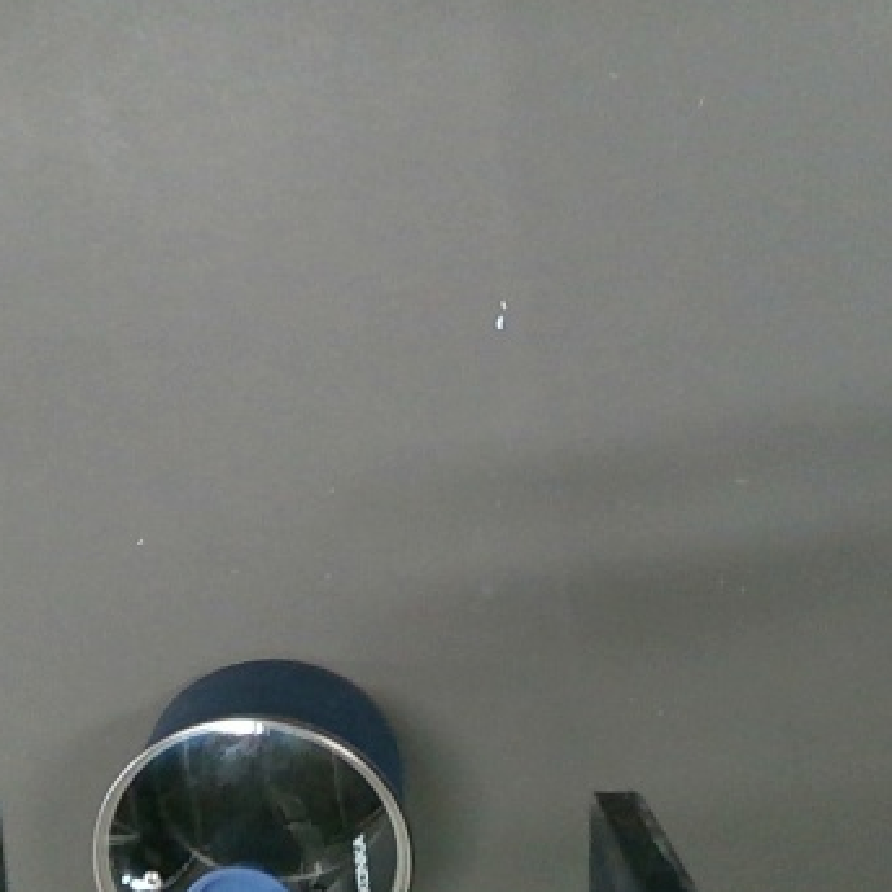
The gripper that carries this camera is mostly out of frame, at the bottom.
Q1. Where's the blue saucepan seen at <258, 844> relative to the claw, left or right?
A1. Left.

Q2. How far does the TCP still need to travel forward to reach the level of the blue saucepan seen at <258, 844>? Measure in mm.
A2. 377 mm.

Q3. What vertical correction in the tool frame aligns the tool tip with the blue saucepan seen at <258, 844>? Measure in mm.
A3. Down 173 mm.

